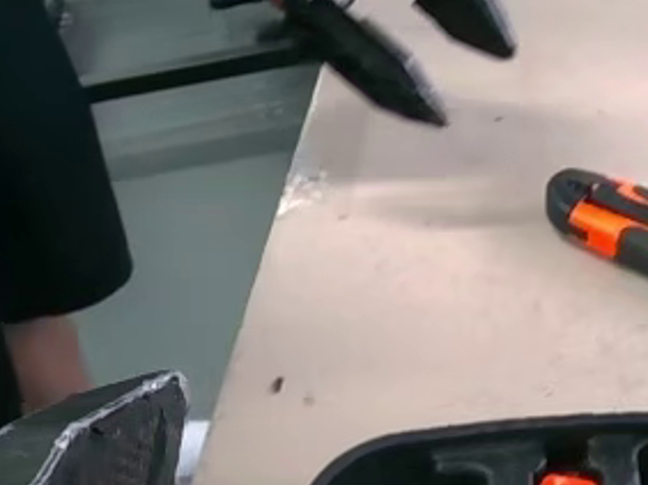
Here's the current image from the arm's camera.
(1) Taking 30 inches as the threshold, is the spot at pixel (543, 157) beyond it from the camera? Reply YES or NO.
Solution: NO
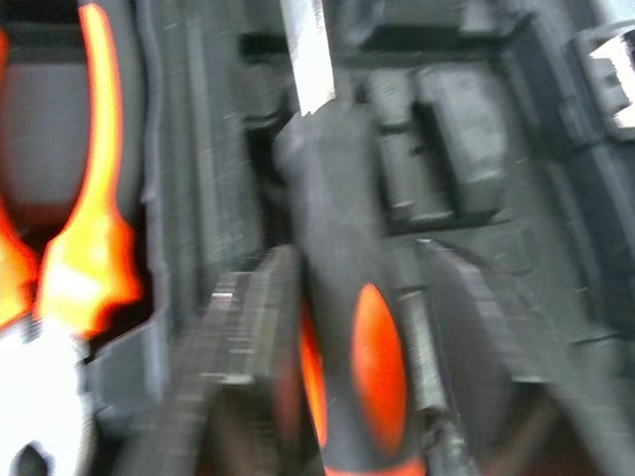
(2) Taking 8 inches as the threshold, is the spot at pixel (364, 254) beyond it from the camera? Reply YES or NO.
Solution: NO
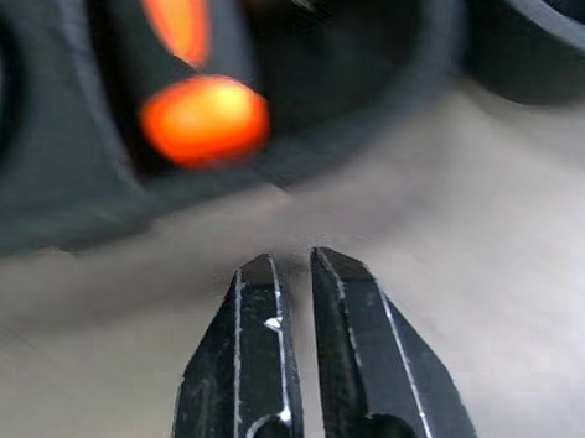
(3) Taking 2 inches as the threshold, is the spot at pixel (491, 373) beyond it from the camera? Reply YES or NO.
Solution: YES
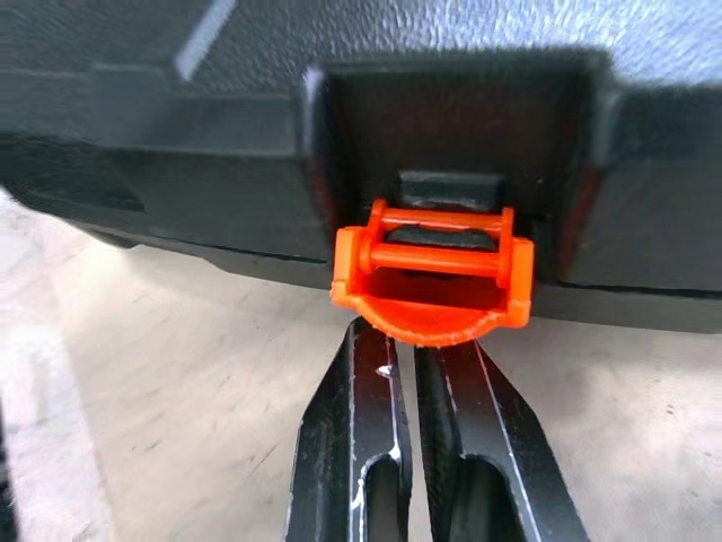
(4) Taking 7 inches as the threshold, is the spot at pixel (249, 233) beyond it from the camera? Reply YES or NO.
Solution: NO
